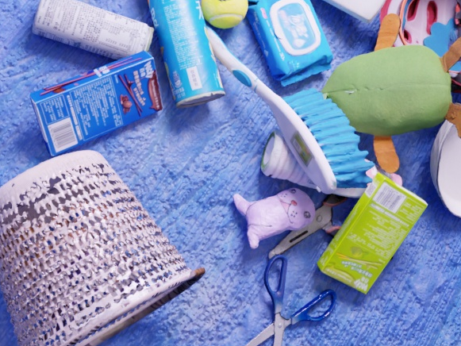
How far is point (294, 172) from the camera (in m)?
0.984
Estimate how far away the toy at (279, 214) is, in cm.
98.9
